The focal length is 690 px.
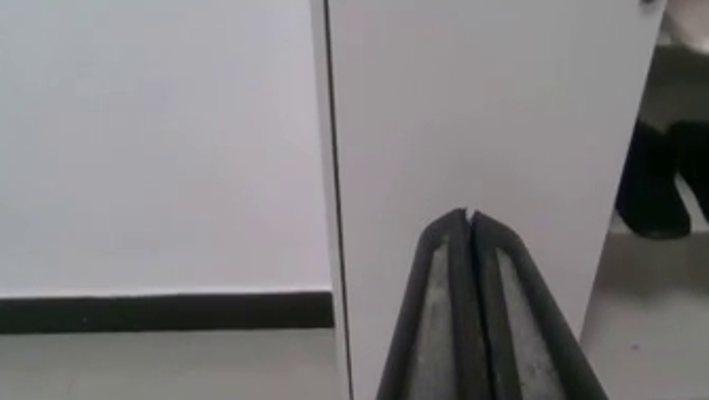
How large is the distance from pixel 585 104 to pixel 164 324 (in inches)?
28.79

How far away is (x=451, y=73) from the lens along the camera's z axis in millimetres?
525

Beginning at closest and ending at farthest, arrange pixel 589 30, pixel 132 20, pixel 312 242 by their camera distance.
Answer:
pixel 589 30 < pixel 132 20 < pixel 312 242

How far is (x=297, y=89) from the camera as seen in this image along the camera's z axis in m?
0.84

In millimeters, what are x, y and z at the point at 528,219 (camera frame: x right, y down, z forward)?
(155, 17, 609)

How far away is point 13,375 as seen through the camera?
39.99 inches

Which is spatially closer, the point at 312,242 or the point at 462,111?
the point at 462,111

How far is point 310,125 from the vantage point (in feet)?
2.84

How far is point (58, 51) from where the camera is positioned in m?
0.82

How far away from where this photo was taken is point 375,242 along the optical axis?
0.62 m

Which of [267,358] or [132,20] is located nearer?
[132,20]

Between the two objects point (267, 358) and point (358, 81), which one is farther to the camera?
point (267, 358)

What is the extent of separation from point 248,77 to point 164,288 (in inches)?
14.20

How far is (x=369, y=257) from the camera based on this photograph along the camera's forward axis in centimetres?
62.8

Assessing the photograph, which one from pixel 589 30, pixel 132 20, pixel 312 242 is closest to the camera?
pixel 589 30

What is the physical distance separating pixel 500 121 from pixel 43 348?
809mm

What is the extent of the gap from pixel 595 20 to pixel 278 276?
0.62 m

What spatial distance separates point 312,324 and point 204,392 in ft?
0.60

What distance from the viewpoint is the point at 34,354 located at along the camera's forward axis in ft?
3.42

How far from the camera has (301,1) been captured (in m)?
0.78

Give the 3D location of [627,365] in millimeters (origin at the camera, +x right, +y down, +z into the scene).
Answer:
(343, 206, 833)

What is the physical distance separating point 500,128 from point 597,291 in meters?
0.46

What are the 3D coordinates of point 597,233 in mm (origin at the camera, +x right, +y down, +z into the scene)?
(225, 31, 624)
